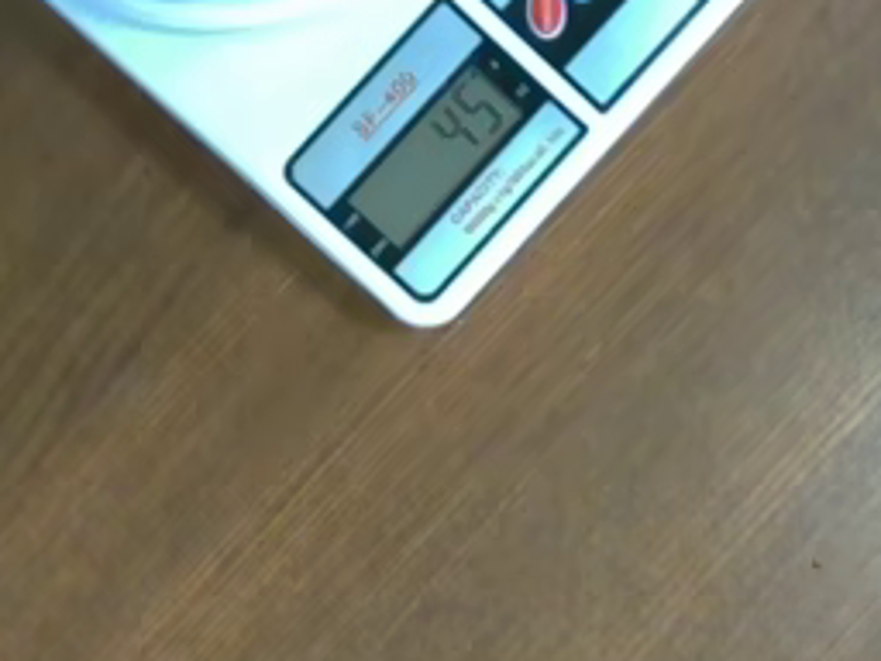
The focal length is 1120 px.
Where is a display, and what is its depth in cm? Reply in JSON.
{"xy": [473, 118], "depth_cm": 31.1}
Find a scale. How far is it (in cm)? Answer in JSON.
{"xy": [418, 70], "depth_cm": 30.9}
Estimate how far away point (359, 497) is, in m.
0.32
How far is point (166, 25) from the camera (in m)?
0.30
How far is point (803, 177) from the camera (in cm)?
32.4
